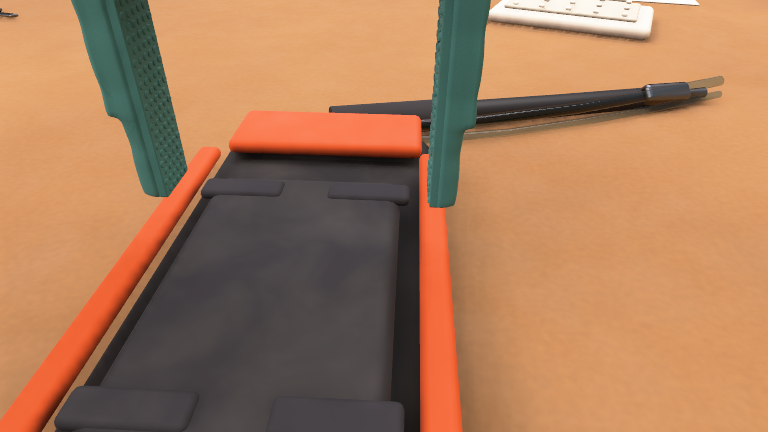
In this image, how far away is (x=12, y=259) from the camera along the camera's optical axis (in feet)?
1.018

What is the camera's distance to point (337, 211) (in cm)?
27.0

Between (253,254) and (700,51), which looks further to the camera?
(700,51)

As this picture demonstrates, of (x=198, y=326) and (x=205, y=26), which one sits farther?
(x=205, y=26)

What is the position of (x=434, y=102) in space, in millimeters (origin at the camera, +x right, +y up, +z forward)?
(19, 42, 192)

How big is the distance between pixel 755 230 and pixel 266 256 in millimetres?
316

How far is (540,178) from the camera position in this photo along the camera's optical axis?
1.290 ft

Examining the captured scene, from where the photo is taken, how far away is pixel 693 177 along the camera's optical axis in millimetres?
396

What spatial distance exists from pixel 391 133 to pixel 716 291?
217 millimetres

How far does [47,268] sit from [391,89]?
0.351 meters

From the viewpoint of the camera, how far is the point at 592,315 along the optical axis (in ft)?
0.908

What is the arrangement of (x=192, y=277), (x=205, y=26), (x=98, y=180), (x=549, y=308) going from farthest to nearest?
(x=205, y=26) → (x=98, y=180) → (x=549, y=308) → (x=192, y=277)

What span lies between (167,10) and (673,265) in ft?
2.564

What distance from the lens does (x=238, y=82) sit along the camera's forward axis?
55.1 centimetres

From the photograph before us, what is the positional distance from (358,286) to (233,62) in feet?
1.519

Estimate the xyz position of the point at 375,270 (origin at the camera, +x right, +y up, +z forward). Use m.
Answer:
(-0.004, -0.024, 0.232)

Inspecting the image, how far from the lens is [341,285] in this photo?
0.735 feet

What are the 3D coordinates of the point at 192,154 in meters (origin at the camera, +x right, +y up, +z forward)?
(-0.155, 0.050, 0.419)

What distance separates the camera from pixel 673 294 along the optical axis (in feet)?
0.953

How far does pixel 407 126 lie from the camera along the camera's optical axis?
36.4 centimetres

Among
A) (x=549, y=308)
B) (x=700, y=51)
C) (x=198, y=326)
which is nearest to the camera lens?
(x=198, y=326)

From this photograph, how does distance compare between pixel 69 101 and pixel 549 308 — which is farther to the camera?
pixel 69 101

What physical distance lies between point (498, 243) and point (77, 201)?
29.0 cm
